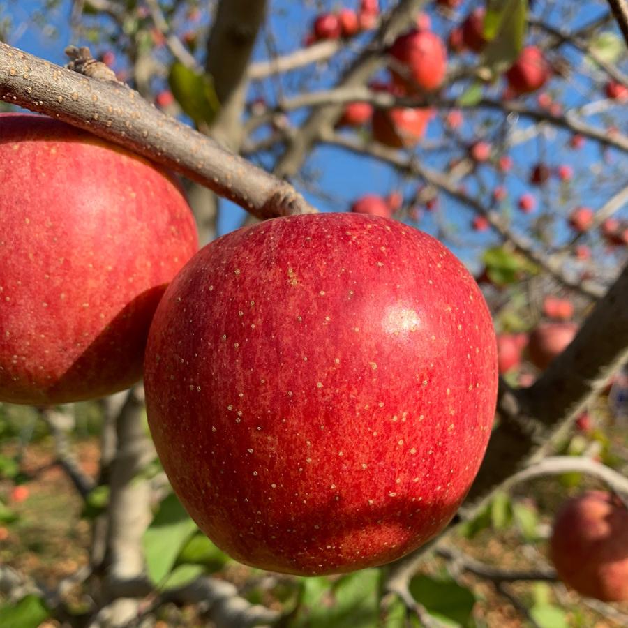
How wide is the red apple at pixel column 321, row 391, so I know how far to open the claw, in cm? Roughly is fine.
8 centimetres
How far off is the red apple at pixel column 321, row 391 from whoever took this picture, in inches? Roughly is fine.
7 inches
